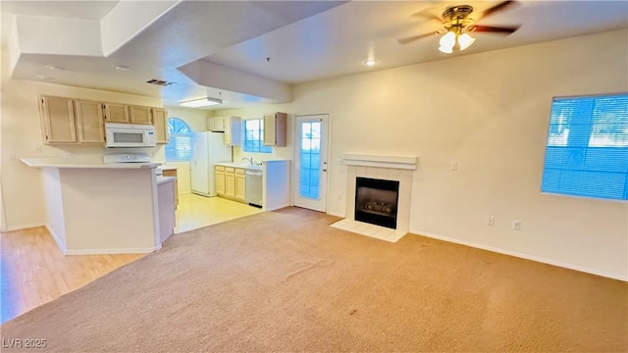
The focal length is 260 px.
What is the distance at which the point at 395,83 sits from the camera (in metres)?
4.22

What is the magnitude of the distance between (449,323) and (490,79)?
119 inches

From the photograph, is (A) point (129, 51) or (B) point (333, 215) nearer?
(A) point (129, 51)

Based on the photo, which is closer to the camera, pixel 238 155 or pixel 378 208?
pixel 378 208

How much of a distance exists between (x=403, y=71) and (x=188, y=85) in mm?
3358

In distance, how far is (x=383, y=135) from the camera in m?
4.46

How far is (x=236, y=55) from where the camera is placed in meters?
3.64

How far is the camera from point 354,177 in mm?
4809

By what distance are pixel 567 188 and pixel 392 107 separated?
2452 millimetres

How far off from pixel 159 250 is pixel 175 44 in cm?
247

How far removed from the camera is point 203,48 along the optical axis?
252cm

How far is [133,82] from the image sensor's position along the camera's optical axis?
408cm

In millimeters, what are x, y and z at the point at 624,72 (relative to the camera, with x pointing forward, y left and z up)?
(2736, -3211, 1081)

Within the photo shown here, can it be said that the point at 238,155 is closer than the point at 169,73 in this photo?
No

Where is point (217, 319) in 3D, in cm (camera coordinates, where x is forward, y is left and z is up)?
(214, 78, -115)

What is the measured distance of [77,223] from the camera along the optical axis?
3189 mm

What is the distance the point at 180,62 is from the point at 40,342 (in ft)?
9.02

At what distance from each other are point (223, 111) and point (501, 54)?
622cm

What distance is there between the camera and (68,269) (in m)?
2.89

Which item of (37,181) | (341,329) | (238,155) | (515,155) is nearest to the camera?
(341,329)

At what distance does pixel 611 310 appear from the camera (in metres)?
2.34

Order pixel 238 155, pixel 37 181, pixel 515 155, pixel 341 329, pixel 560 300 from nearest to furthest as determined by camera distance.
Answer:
pixel 341 329 < pixel 560 300 < pixel 515 155 < pixel 37 181 < pixel 238 155

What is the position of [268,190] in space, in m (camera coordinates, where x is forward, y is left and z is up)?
(5.43, 0.94, -0.29)
